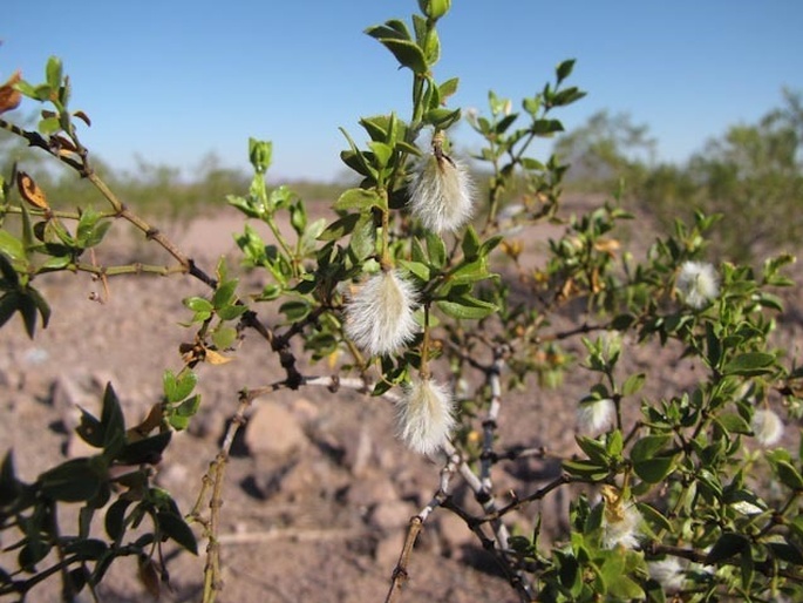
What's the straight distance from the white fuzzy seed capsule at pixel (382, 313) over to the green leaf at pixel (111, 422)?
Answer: Estimated: 3.5 cm.
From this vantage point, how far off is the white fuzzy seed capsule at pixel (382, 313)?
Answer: Roughly 12.7 cm from the viewpoint.
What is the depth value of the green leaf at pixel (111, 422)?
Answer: It's about 11.4 cm away.
